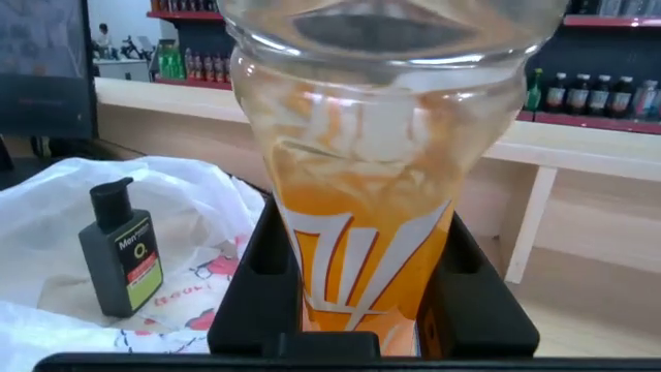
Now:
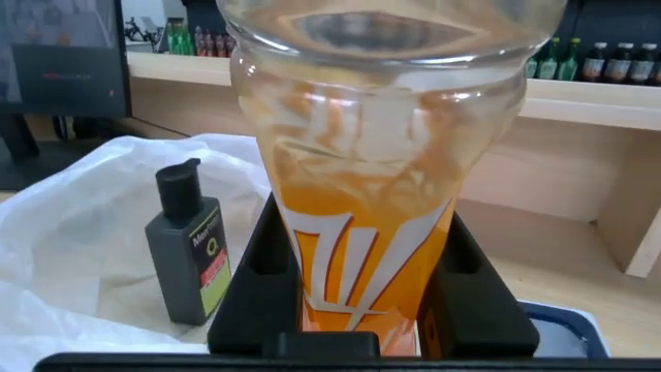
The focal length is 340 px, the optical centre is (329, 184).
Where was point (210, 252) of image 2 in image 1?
[137, 255]
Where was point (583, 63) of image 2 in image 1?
[546, 91]
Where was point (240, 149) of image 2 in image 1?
[179, 170]
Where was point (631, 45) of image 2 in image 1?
[588, 77]
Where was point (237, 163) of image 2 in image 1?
[174, 182]
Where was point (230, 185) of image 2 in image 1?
[173, 200]
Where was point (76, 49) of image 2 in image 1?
[50, 78]
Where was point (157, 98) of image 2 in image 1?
[127, 121]
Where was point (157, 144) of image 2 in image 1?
[102, 164]
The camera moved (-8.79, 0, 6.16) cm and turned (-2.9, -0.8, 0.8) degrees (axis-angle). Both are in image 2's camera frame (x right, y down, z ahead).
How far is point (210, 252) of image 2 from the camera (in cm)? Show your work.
Same point in image 1: (137, 255)
Lens distortion: small
Corrected for the turn = (137, 255) rotated by (2.9, 0.8, -0.8) degrees = (146, 239)
Disparity in x = 146 - 210 = -64 px
Pixels from centre = 146 - 329 = -183 px
Depth = (focal length * move right - pixels from centre * move ahead) / disparity = (340 * (-8.79) - (-183) * 6.16) / (-64) = (-2988.6 - (-1127.28)) / (-64) = -1861.32 / (-64) = 29.1 cm
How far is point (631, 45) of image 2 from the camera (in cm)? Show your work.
Same point in image 1: (588, 77)
Lens distortion: small
Corrected for the turn = (588, 77) rotated by (2.9, 0.8, -0.8) degrees = (599, 53)
Disparity in x = 599 - 631 = -32 px
Pixels from centre = 599 - 329 = 270 px
Depth = (focal length * move right - pixels from centre * move ahead) / disparity = (340 * (-8.79) - 270 * 6.16) / (-32) = (-2988.6 - 1663.2) / (-32) = -4651.8 / (-32) = 145.4 cm
